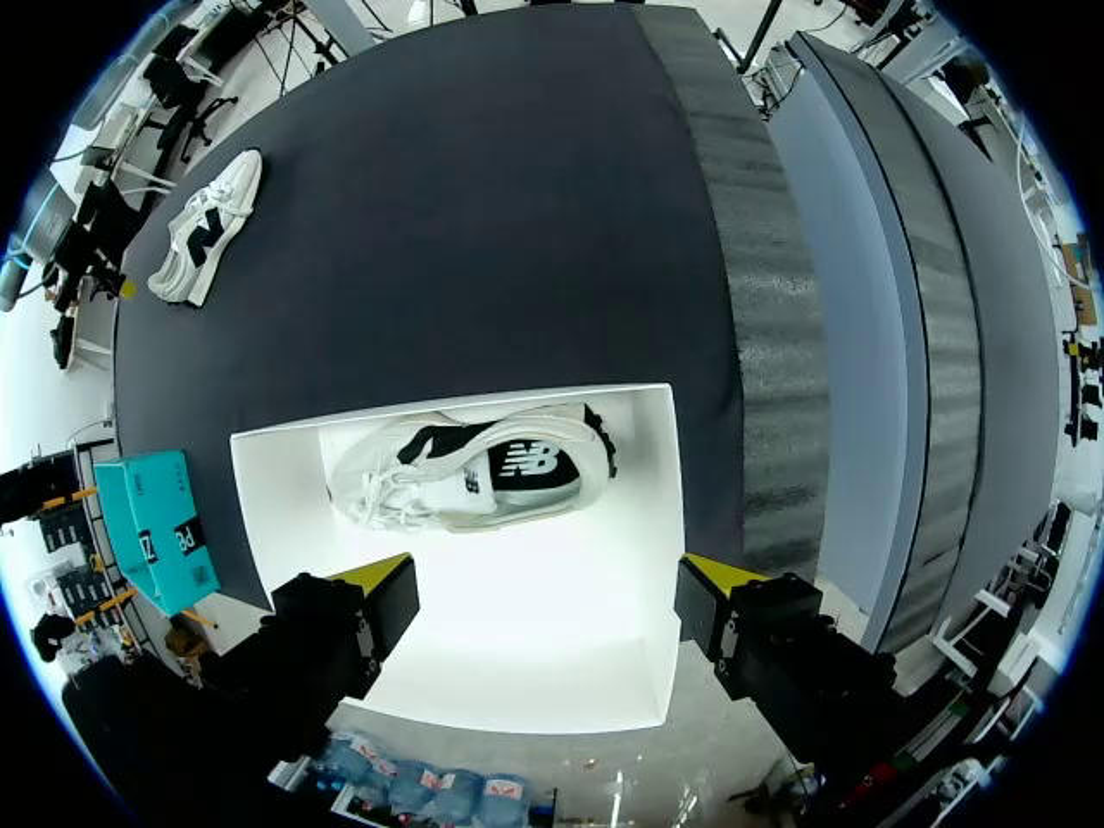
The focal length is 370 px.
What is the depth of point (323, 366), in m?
0.376
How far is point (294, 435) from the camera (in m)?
0.339
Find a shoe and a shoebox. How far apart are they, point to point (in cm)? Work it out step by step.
Shoe: at (432, 470), depth: about 29.2 cm
Shoebox: at (542, 630), depth: about 37.9 cm
Gap across the image: about 22.3 cm
Depth gap = 37.9 - 29.2 = 8.7 cm
Distance = sqrt(gap across the image^2 + depth gap^2) = sqrt(22.3^2 + 8.7^2) = 23.9 cm
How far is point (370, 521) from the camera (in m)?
0.305
